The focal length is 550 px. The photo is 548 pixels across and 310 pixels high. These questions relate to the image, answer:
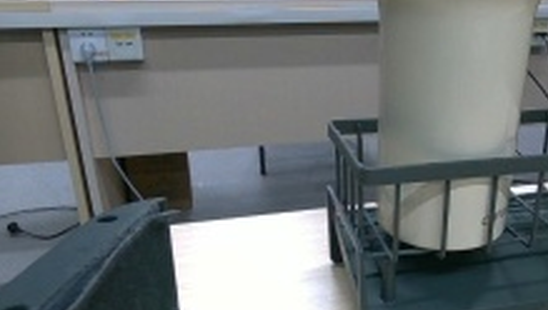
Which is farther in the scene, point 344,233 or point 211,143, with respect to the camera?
point 211,143

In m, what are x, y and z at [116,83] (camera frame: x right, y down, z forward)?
(-0.407, -0.186, 1.536)

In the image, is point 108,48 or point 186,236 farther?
point 108,48

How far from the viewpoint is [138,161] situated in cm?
188.8

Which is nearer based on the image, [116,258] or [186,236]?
[116,258]

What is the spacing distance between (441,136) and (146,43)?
1.333m

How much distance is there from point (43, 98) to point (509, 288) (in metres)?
1.447

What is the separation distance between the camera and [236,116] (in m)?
1.597

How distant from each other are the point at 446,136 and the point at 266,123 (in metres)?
1.354

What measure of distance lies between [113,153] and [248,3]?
1.838 feet

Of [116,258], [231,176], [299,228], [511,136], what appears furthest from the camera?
[231,176]

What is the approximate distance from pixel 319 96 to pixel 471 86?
53.24 inches

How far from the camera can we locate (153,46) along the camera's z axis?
4.953 ft

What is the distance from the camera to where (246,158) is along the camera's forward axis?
8.331ft

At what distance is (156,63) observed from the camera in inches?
60.05

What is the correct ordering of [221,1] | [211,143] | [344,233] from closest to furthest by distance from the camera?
1. [344,233]
2. [221,1]
3. [211,143]

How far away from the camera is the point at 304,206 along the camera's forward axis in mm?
2018

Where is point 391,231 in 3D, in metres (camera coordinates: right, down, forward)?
(0.066, 0.042, 0.295)

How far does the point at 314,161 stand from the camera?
247.4 centimetres

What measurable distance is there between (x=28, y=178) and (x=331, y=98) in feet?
4.677

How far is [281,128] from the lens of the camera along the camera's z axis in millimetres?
1623

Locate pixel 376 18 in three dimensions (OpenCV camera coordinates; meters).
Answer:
(0.290, -0.383, 1.518)

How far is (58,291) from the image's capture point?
7.1cm
